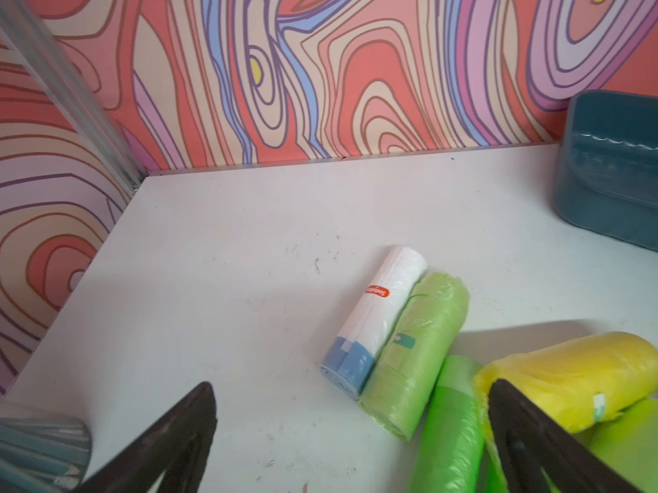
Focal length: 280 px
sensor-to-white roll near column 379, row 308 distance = 25.7 cm
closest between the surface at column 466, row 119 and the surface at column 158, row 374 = The surface at column 158, row 374
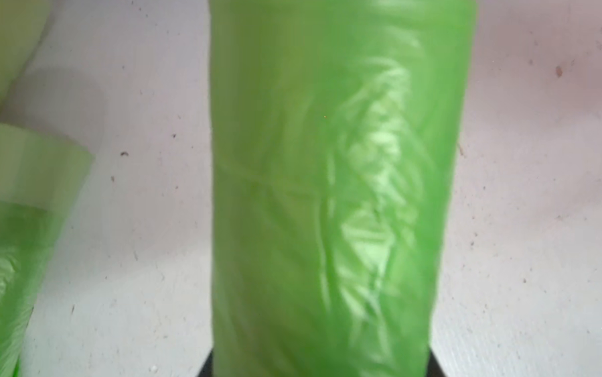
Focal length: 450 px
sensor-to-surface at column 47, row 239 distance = 19.6 cm
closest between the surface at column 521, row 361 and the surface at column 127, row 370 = The surface at column 127, row 370
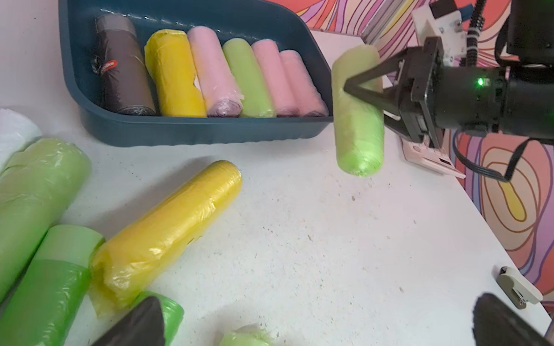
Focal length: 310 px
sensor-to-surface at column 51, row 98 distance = 36.7 cm
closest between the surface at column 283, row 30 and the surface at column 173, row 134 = The surface at column 173, row 134
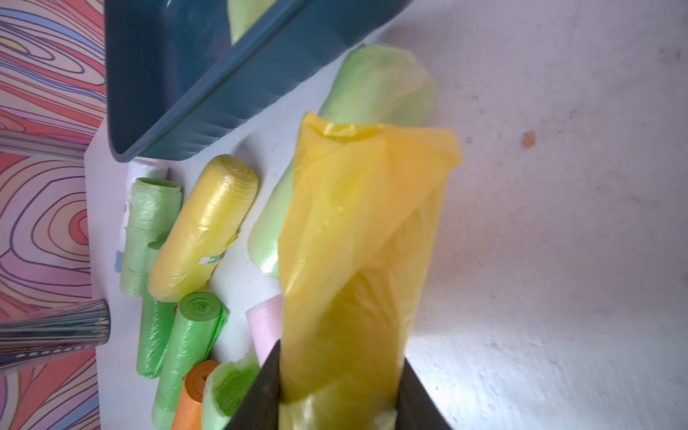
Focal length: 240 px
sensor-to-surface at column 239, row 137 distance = 25.4 cm
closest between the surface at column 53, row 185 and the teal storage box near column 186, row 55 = The teal storage box near column 186, row 55
